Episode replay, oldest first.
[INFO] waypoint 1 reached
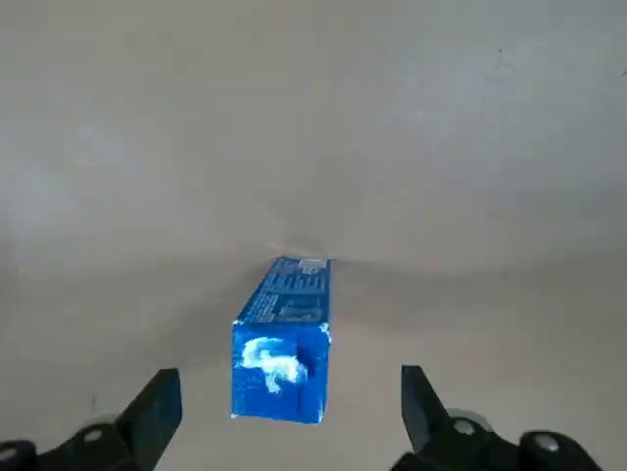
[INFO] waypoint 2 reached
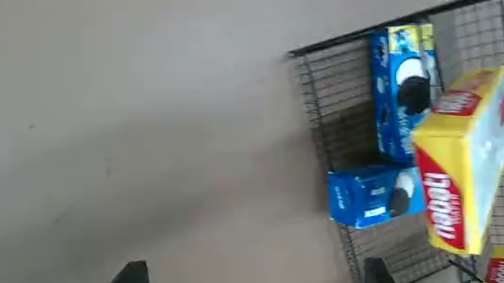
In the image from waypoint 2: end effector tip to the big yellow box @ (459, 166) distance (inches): 5.9
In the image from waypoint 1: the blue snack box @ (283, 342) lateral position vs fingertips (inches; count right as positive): -0.4
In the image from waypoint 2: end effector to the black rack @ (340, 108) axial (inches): 14.5
